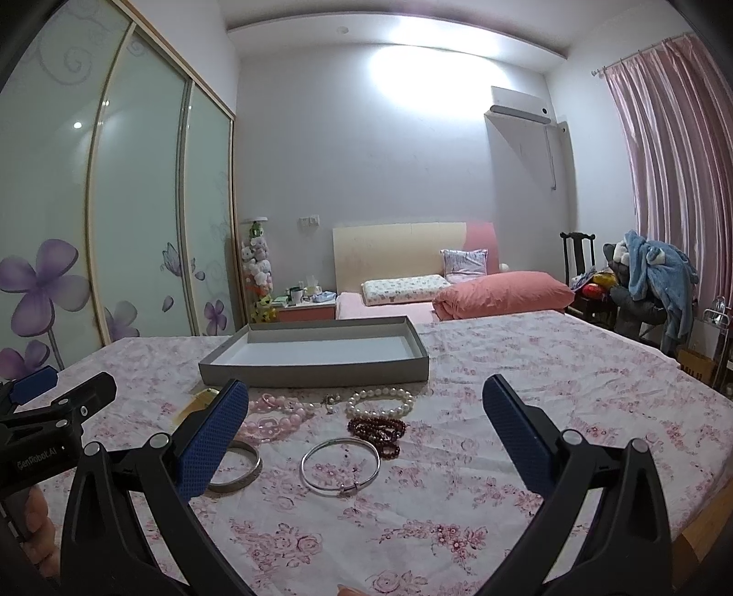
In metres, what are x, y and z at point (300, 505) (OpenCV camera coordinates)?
(-0.049, 0.155, 0.165)

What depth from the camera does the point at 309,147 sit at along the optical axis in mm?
2211

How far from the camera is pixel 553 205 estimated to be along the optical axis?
7.937 ft

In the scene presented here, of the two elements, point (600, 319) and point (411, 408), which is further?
point (600, 319)

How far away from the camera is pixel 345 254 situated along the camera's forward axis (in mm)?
2333

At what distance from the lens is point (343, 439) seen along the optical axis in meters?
0.246

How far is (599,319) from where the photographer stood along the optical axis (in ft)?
5.886

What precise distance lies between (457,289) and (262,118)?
2.281 meters

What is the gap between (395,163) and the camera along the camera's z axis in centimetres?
228.1

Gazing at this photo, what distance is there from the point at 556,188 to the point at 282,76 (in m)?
3.056

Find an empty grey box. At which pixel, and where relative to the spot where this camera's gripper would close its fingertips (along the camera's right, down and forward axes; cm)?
[316, 367], offset (-6.3, 5.0, 21.4)

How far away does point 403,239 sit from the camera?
2335 mm

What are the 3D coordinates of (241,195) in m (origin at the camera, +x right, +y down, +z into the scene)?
(-1.119, -0.918, 2.243)

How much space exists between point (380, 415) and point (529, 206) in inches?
113.17

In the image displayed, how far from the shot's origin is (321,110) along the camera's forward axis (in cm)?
214.9

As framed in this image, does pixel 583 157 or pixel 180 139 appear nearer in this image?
pixel 180 139

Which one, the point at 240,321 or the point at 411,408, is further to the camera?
the point at 240,321

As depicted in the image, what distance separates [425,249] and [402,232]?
24.7cm
